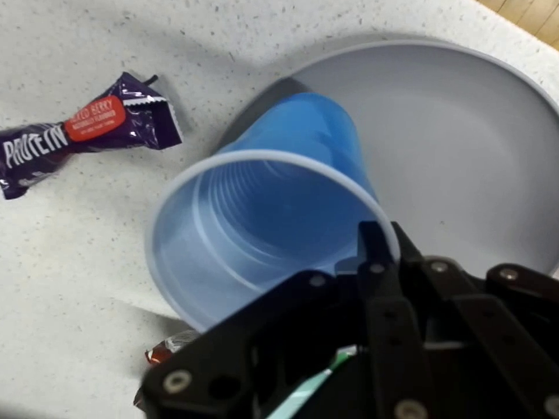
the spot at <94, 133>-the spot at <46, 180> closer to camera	the spot at <94, 133>
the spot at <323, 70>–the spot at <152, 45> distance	103 millimetres
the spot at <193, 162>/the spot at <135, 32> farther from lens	the spot at <193, 162>
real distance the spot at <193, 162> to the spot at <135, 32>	87 millimetres
